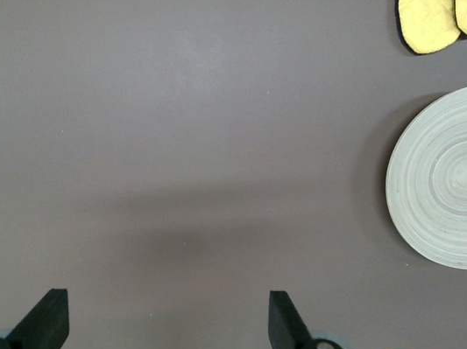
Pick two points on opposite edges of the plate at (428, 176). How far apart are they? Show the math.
Physical size ≈ 25.2 cm
Edge pixels: (427, 106), (427, 257)
Size in the image = 257 - 106 = 151 px
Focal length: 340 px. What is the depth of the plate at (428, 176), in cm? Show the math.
Distance = focal length * physical size / size in the image = 340 * 25.2 / 151 = 56.7 cm
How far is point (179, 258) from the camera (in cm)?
59.4
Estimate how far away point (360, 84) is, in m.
0.54
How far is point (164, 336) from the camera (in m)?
0.62
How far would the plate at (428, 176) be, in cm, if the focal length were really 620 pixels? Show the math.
Distance = focal length * physical size / size in the image = 620 * 25.2 / 151 = 103.5 cm
